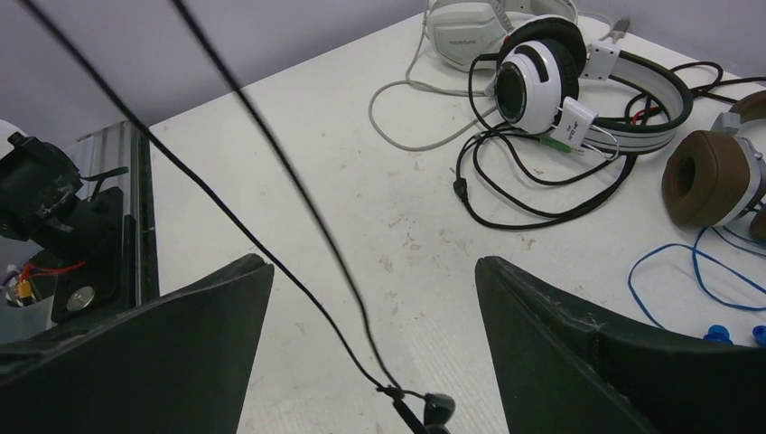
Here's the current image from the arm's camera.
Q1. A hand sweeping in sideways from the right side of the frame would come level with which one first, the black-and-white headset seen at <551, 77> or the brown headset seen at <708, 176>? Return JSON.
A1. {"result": "the brown headset"}

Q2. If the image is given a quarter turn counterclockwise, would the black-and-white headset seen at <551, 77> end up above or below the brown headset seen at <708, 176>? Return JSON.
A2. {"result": "below"}

